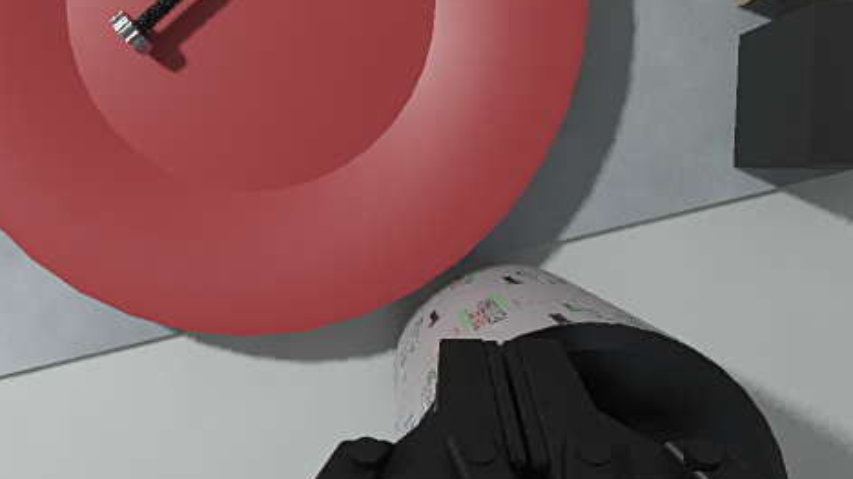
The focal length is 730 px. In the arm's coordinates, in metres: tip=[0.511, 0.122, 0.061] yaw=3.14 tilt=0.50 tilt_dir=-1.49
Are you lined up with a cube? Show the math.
Cube: at (844, 88)
Where the gripper would land: (487, 357)
Offset right in the picture ~ 0.101 m
Offset up in the picture ~ 0.058 m
Picture right, in the arm's axes = (cos(yaw), sin(yaw)) = (cos(3.14), sin(3.14)) = (-1.000, 0.002)
Picture up, in the arm's axes = (-sin(yaw), cos(yaw)) = (-0.002, -1.000)
Move = offset right * picture right + offset up * picture up = 0.101 * (-1.000, 0.002) + 0.058 * (-0.002, -1.000) = (-0.101, -0.058) m
Goal = tip + move = (0.511, 0.122) + (-0.101, -0.058) = (0.410, 0.064) m
Distance to move = sqrt((-0.101)**2 + (-0.058)**2) = 0.116 m
Lined up (within 0.02 m)? 0.116 >= 0.02, so no
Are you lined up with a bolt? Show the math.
Bolt: at (155, 13)
Where the gripper would land: (487, 357)
Offset right in the picture ~ -0.091 m
Offset up in the picture ~ 0.085 m
Picture right, in the arm's axes = (cos(yaw), sin(yaw)) = (cos(3.14), sin(3.14)) = (-1.000, 0.002)
Picture up, in the arm's axes = (-sin(yaw), cos(yaw)) = (-0.002, -1.000)
Move = offset right * picture right + offset up * picture up = -0.091 * (-1.000, 0.002) + 0.085 * (-0.002, -1.000) = (0.091, -0.085) m
Goal = tip + move = (0.511, 0.122) + (0.091, -0.085) = (0.602, 0.037) m
Distance to move = sqrt(0.091**2 + (-0.085)**2) = 0.125 m
Lined up (within 0.02 m)? 0.125 >= 0.02, so no
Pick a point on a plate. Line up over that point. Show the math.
Plate: at (281, 71)
Where the gripper would land: (487, 357)
Offset right in the picture ~ -0.053 m
Offset up in the picture ~ 0.068 m
Picture right, in the arm's axes = (cos(yaw), sin(yaw)) = (cos(3.14), sin(3.14)) = (-1.000, 0.002)
Picture up, in the arm's axes = (-sin(yaw), cos(yaw)) = (-0.002, -1.000)
Move = offset right * picture right + offset up * picture up = -0.053 * (-1.000, 0.002) + 0.068 * (-0.002, -1.000) = (0.053, -0.068) m
Goal = tip + move = (0.511, 0.122) + (0.053, -0.068) = (0.564, 0.054) m
Distance to move = sqrt(0.053**2 + (-0.068)**2) = 0.086 m
Lined up to begin with (within 0.02 m)? 0.086 >= 0.02, so no
